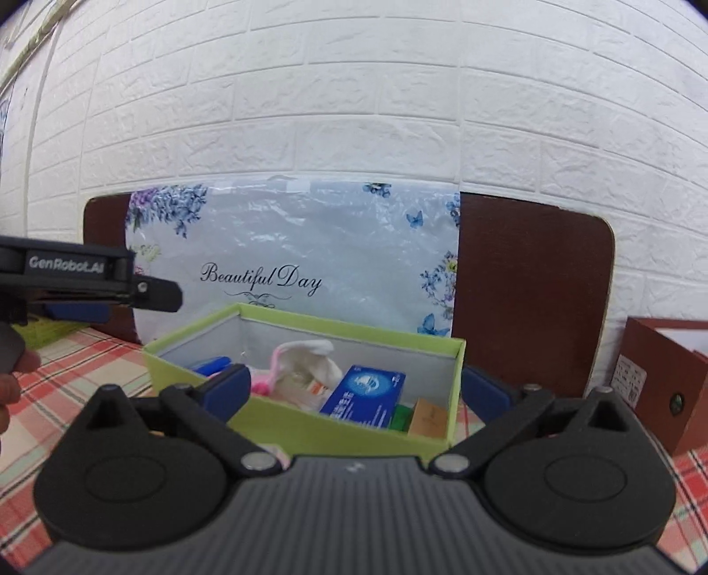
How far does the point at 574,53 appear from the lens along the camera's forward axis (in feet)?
0.94

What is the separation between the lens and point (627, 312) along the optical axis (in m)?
0.34

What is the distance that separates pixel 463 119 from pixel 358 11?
215 millimetres

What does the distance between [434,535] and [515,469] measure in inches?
0.87

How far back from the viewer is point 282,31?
355 millimetres

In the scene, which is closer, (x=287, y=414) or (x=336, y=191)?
(x=287, y=414)

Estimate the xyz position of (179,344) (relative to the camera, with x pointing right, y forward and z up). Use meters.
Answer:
(-0.184, 0.308, -0.061)

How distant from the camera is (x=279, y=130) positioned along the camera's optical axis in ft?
1.27

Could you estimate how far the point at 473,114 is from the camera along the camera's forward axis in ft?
1.12

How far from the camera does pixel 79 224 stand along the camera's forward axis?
48.8cm

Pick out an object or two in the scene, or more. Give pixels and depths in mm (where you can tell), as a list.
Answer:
- green box [310, 425]: 205 mm
- blue medicine box [367, 394]
- red-brown open box [664, 376]
- glove [310, 358]
- brown panel [531, 288]: 347 mm

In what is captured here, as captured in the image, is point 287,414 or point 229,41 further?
point 229,41

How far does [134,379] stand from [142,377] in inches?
0.49

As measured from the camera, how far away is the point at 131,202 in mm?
428

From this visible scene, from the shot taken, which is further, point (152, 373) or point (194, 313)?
point (194, 313)

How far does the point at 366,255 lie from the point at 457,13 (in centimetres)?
35.8

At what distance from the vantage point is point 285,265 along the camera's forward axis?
392mm

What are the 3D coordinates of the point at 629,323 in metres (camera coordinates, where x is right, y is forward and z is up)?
(0.373, 0.326, -0.050)
